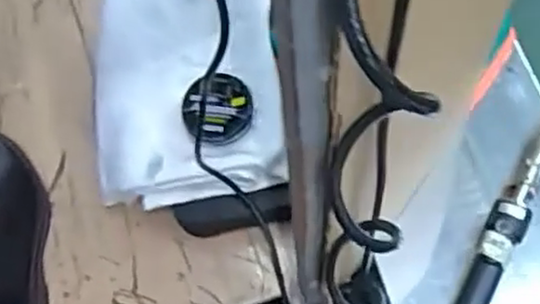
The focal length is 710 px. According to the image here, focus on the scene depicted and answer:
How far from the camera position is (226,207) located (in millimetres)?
715

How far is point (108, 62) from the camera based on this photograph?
783mm

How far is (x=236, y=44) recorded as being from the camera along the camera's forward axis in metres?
0.72

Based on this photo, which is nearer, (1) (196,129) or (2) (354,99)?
(2) (354,99)

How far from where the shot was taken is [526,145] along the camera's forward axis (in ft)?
2.29

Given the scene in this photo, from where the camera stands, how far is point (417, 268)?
750 mm

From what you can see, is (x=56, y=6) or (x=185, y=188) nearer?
(x=185, y=188)

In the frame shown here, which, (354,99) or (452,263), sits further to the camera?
(452,263)

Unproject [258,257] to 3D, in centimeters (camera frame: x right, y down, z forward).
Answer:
(-1.2, 11.2, 74.6)

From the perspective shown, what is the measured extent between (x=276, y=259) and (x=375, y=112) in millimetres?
413

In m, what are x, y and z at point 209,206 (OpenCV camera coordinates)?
(-0.060, 0.055, 0.715)

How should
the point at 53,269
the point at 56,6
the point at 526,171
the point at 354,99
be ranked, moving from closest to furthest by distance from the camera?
1. the point at 354,99
2. the point at 526,171
3. the point at 53,269
4. the point at 56,6

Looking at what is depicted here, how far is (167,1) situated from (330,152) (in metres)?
0.46

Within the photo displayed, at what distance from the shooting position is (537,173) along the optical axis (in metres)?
0.66

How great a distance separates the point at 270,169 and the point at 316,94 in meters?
0.35

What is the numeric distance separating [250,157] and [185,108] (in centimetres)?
8.6

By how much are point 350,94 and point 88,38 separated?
1.942 feet

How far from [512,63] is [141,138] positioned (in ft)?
1.33

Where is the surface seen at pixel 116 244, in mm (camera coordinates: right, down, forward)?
(-161, 98, 757)

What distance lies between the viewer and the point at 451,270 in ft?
2.42

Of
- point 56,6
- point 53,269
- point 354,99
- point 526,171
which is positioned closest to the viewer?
point 354,99

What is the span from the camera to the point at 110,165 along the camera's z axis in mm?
749

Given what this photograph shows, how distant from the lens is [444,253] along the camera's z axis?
2.425 ft
